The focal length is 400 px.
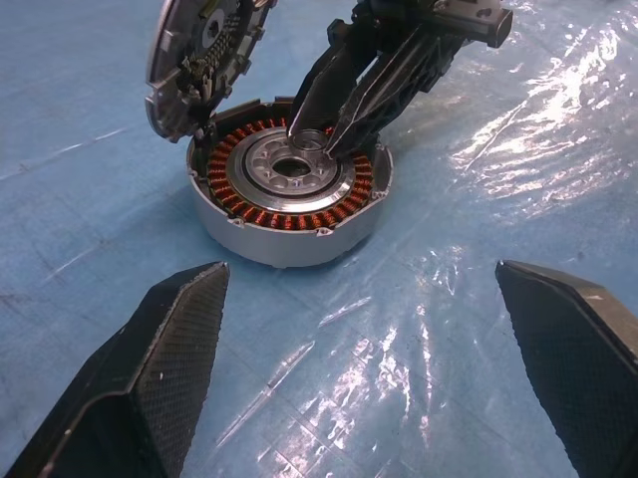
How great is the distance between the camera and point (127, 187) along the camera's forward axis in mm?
200

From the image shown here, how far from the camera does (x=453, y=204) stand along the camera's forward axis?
216 mm

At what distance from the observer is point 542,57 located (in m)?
0.345

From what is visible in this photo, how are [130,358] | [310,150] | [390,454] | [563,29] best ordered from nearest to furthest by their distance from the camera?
1. [130,358]
2. [390,454]
3. [310,150]
4. [563,29]

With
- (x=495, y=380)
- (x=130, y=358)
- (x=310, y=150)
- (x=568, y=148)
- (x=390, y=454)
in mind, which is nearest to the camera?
(x=130, y=358)

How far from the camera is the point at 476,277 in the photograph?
0.187 m

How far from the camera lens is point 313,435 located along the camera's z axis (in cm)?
13.7

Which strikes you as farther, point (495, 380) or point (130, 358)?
point (495, 380)

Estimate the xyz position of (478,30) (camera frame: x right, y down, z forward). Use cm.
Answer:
(6.7, -9.0, 16.3)

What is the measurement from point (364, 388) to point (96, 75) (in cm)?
26.3

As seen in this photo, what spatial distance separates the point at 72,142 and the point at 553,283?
0.791 feet

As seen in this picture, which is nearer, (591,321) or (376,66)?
(591,321)

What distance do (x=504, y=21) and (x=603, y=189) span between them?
139mm

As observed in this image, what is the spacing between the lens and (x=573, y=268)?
0.197 m

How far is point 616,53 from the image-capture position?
366 millimetres

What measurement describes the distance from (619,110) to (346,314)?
29.2 cm

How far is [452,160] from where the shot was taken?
240mm

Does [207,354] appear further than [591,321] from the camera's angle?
Yes

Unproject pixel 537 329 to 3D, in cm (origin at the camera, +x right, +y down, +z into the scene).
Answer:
(4.6, 1.8, 8.1)

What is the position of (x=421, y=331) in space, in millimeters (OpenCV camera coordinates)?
(43, 38, 167)

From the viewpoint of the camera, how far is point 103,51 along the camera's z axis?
0.280 m

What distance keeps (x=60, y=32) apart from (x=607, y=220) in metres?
0.397

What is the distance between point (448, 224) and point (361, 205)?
0.058 meters
